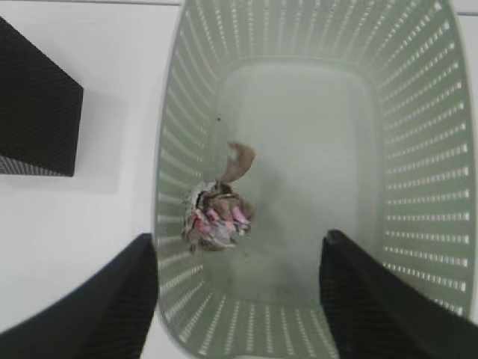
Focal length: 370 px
Question: The crumpled paper at (216, 218) within 8 centimetres of the fingers' ends? (yes/no)
Answer: No

